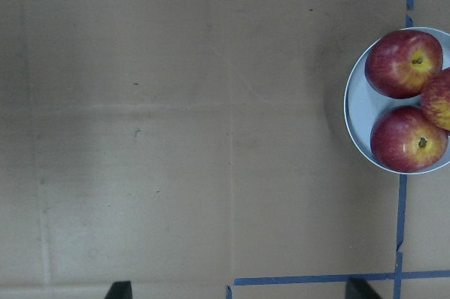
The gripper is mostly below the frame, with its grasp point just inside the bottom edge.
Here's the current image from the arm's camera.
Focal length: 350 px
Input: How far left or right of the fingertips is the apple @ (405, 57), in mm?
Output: 201 mm to the right
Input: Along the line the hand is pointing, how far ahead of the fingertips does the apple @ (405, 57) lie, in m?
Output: 0.234 m
